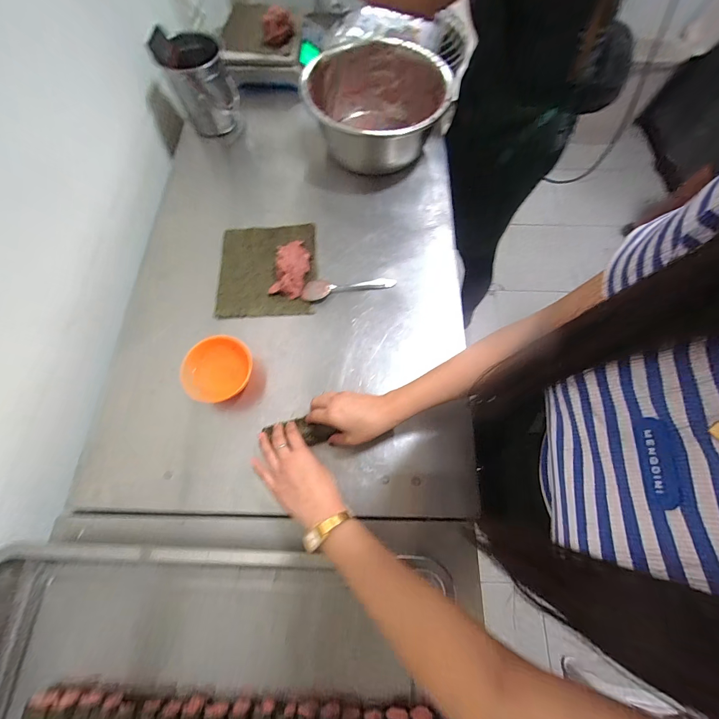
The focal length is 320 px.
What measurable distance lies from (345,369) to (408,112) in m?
0.642

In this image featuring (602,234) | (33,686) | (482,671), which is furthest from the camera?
(602,234)

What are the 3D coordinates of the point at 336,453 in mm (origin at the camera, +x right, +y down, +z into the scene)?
(-35, 144, 483)

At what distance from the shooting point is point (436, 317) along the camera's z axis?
581mm

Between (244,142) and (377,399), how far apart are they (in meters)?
0.727

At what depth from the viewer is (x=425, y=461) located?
47.9cm

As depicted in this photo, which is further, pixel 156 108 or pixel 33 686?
pixel 156 108

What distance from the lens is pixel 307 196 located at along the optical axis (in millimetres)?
667

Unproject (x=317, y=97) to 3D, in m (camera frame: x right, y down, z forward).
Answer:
(-0.088, -0.554, 0.669)

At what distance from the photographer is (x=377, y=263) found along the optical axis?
0.603 m

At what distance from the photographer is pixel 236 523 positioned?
0.453 m

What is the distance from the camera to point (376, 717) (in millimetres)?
369

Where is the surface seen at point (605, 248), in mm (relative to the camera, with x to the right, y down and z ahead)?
(1014, -458, 1302)

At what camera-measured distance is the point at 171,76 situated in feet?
2.043

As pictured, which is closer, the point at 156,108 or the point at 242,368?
the point at 242,368

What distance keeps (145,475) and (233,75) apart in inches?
35.23

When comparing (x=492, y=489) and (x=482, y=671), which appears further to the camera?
(x=492, y=489)

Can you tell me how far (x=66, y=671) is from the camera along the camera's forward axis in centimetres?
40.6

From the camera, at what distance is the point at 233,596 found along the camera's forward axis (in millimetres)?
425

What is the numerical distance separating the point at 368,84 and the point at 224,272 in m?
0.526

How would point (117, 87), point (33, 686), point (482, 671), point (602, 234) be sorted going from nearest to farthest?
point (482, 671) → point (33, 686) → point (117, 87) → point (602, 234)

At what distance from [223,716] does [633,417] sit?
529 millimetres

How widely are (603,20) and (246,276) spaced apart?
0.738 metres
